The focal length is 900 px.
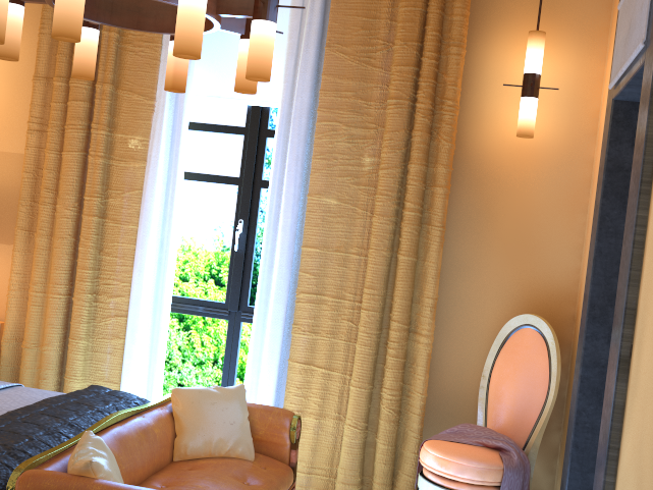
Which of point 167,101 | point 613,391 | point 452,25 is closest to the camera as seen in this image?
point 613,391

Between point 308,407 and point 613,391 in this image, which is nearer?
point 613,391

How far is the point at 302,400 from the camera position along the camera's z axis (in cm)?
487

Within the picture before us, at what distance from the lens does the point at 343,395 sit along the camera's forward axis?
483 centimetres

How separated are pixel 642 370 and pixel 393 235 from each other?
217 cm

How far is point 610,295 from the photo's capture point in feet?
12.9

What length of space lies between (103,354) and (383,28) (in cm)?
237

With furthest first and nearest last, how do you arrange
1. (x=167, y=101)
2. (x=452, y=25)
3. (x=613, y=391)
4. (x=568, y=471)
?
(x=167, y=101) > (x=452, y=25) > (x=568, y=471) > (x=613, y=391)

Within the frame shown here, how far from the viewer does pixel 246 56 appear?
341 cm

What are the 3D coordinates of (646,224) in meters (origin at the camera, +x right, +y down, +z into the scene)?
(1.01, -0.06, 2.89)

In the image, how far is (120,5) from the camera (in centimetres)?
344

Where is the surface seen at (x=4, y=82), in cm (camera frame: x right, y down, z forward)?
(-192, -97, 533)

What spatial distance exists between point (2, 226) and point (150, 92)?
1.25m

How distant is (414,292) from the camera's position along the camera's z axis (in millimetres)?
4760

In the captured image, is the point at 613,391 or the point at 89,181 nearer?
the point at 613,391

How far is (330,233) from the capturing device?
4836mm

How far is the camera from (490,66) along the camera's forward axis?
482 cm

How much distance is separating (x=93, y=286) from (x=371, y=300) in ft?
5.21

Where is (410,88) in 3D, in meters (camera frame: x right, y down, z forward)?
(0.43, -0.81, 4.68)

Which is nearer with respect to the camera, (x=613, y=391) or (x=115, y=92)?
(x=613, y=391)

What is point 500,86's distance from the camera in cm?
481

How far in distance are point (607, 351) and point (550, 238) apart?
38.1 inches

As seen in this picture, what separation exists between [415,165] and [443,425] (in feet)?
4.60
